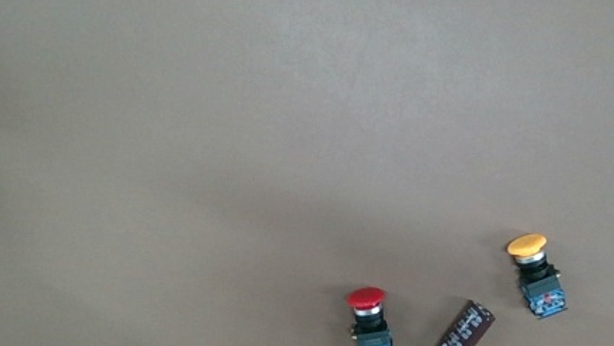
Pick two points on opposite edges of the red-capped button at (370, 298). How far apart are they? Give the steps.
Physical span ≈ 3.7 cm
Endpoints: (347, 298), (384, 298)
Span in pixels = 384 − 347 = 37 px
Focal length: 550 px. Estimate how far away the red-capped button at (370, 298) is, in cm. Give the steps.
Distance = focal length × physical span ÷ span in pixels = 550 × 3.7 ÷ 37 = 55.0 cm
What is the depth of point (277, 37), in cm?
53.1
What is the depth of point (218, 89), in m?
0.540
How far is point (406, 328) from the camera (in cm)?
57.6
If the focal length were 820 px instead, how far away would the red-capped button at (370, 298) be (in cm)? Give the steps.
Distance = focal length × physical span ÷ span in pixels = 820 × 3.7 ÷ 37 = 82.0 cm
